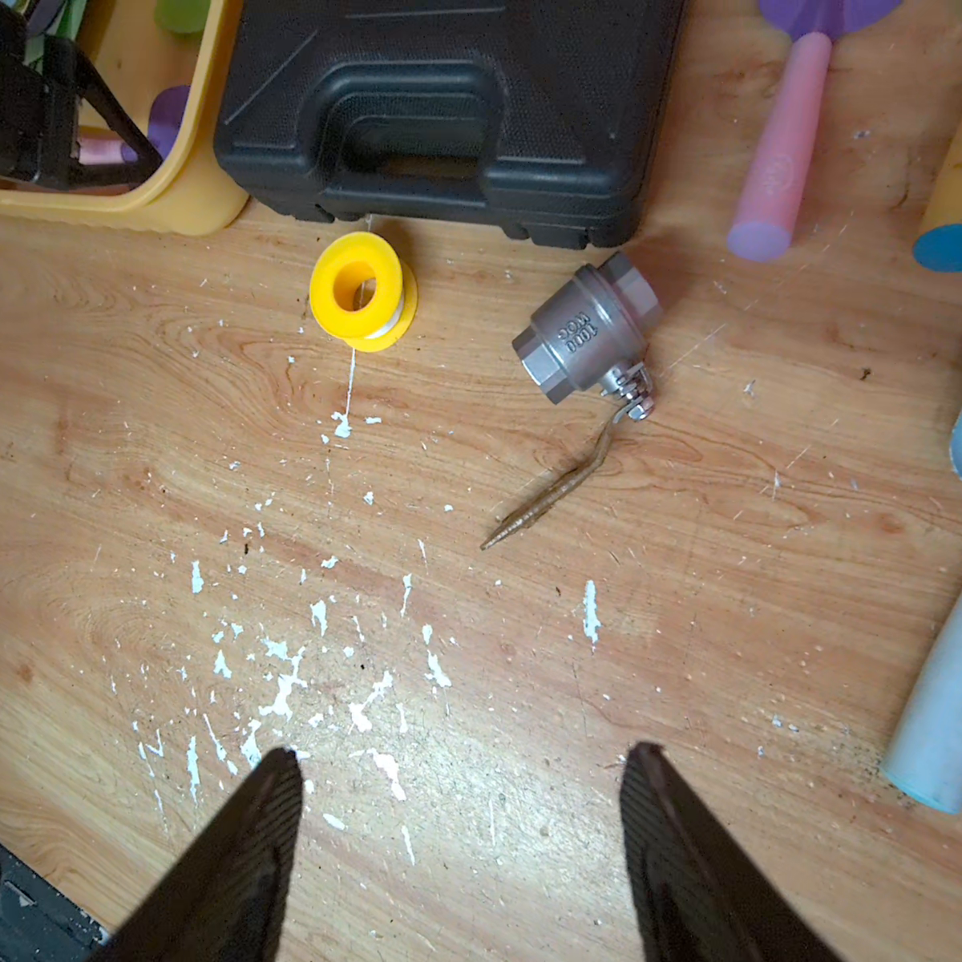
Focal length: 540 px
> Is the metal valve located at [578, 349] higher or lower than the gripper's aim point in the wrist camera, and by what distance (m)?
0.024 m up
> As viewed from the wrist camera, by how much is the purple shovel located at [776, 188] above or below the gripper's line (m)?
0.085 m up
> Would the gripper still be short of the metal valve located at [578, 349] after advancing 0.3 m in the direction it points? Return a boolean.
False
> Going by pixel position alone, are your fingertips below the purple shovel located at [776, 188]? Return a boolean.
True
